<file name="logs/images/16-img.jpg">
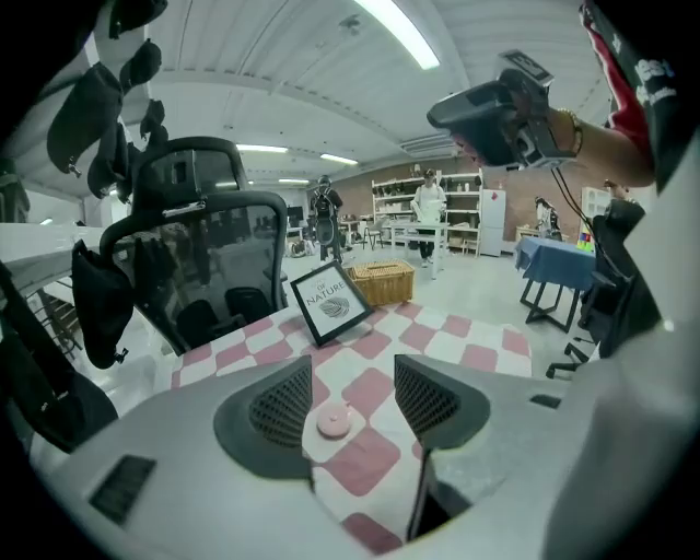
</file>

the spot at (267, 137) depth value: 102.9 inches.
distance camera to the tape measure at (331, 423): 7.1 inches.
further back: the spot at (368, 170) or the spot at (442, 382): The spot at (368, 170).
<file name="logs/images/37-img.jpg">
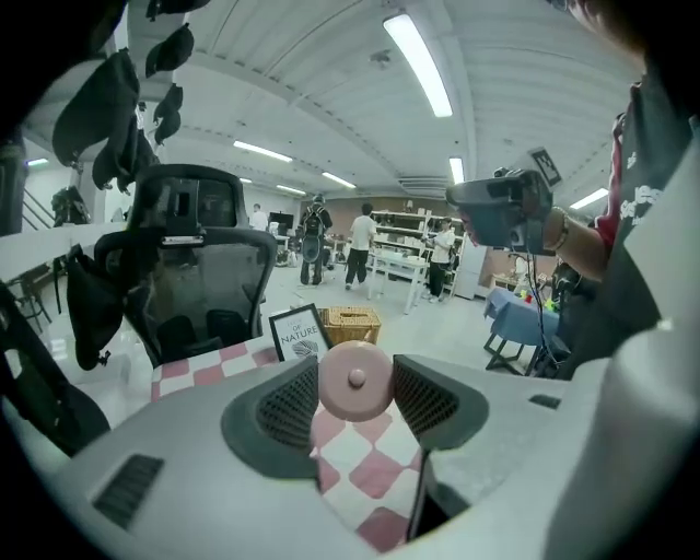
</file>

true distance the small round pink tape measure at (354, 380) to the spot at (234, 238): 17.4 inches.
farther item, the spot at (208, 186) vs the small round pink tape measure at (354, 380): The spot at (208, 186).
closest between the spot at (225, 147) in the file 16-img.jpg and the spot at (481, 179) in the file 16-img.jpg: The spot at (225, 147) in the file 16-img.jpg.
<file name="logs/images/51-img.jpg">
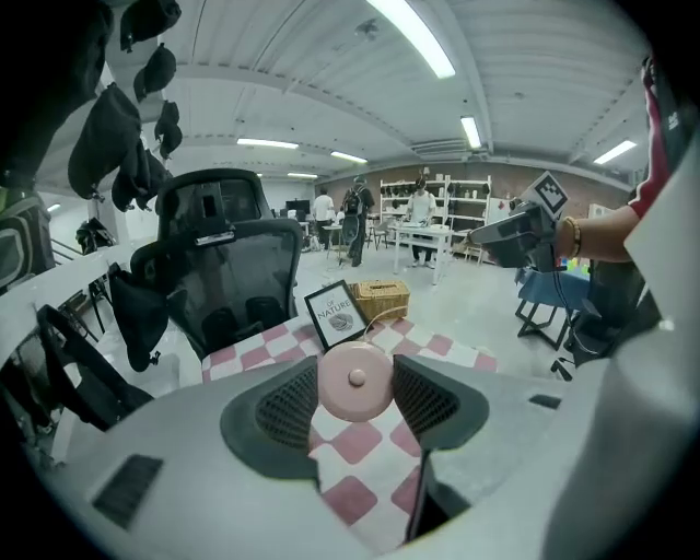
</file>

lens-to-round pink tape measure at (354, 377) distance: 4.1 inches.
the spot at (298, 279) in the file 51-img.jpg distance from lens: 102.2 inches.
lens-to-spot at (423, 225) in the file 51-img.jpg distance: 99.7 inches.
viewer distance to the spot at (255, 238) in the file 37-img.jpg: 16.4 inches.
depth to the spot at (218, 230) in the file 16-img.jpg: 12.7 inches.
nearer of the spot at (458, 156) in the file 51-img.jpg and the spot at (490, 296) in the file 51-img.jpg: The spot at (490, 296) in the file 51-img.jpg.
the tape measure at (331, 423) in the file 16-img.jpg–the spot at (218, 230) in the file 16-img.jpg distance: 17.8 inches.
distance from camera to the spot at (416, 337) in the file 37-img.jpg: 72.5 inches.
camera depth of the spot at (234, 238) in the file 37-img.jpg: 14.6 inches.
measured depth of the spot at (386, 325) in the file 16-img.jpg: 15.8 inches.
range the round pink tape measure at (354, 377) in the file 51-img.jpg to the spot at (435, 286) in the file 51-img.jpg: 99.3 inches.
